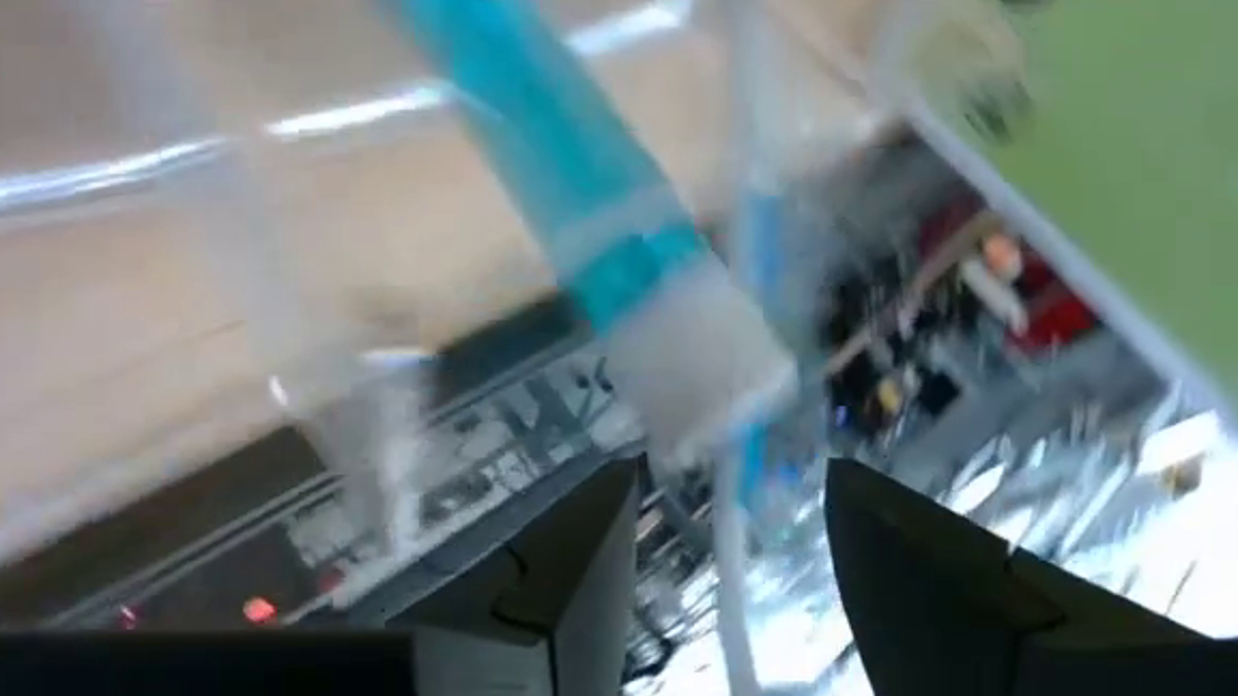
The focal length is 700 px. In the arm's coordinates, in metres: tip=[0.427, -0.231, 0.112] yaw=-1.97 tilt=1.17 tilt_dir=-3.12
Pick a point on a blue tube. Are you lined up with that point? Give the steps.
Blue tube: pixel (577, 170)
Where the gripper would land, going straight down: (336, 68)
Offset right in the picture ≈ 0.014 m
Offset up in the picture ≈ 0.017 m (measured in the arm's xy plane; from this camera angle, the point appears below the landing spot)
Picture right, in the arm's axes = (cos(yaw), sin(yaw)) = (cos(-1.97), sin(-1.97)) = (-0.389, -0.921)
Picture up, in the arm's axes = (-sin(yaw), cos(yaw)) = (0.921, -0.389)
Move = offset right × picture right + offset up × picture up = 0.014 × (-0.389, -0.921) + 0.017 × (0.921, -0.389) = (0.010, -0.020) m
New position = tip + move = (0.427, -0.231) + (0.010, -0.020) = (0.437, -0.251) m
Distance to move = √(0.010² + (-0.020)²) = 0.022 m
Lined up (within 0.02 m)? 0.022 ≥ 0.02, so no
